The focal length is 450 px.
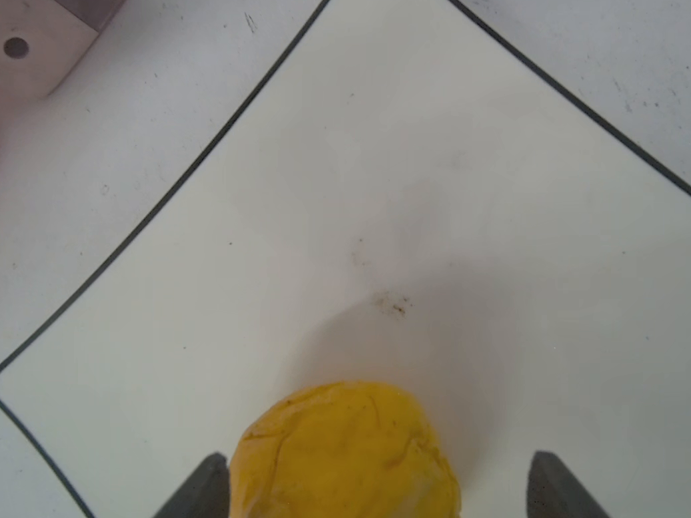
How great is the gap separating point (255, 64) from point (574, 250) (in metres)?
0.139

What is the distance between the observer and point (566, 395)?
144mm

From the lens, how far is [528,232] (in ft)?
0.486

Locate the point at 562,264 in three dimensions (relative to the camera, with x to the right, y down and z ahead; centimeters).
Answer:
(7.0, 0.1, 14.6)

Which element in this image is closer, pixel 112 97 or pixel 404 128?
pixel 404 128

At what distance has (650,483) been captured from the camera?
13.8cm

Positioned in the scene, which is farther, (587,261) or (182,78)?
(182,78)

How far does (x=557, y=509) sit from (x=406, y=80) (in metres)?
0.131

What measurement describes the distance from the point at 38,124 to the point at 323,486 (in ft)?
0.674

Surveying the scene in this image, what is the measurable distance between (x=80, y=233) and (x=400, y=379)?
5.87 inches

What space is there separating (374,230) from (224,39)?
106mm

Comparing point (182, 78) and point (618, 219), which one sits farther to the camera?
point (182, 78)

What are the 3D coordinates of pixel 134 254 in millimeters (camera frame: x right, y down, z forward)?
(-87, -3, 186)

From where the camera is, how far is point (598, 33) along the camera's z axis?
0.497 feet

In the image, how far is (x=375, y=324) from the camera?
15.8cm

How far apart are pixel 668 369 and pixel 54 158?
25.1cm

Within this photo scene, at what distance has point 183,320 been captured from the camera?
6.94 inches

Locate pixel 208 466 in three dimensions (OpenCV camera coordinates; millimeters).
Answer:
(-26, 37, 89)

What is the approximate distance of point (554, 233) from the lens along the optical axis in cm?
14.7

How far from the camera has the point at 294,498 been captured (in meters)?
0.100

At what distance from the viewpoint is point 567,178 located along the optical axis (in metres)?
0.147
